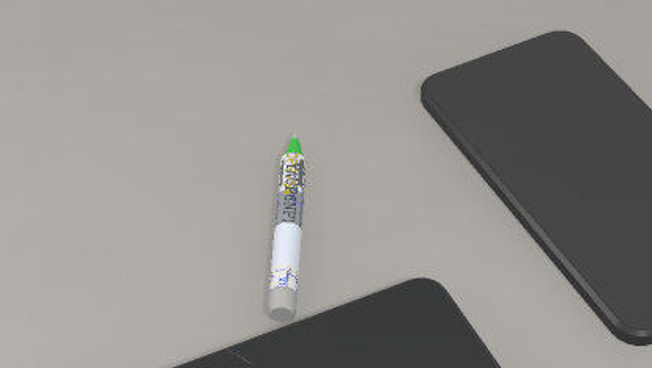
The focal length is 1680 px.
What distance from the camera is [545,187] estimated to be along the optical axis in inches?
24.14

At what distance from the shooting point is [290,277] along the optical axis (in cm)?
58.3

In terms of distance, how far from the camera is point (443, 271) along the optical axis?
1.957 feet

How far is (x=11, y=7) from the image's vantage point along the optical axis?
27.82 inches

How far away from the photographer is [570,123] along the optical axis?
2.089ft

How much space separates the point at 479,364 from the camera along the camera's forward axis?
551 mm

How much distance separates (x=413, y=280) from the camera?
1.895 ft

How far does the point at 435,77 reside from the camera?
657 millimetres
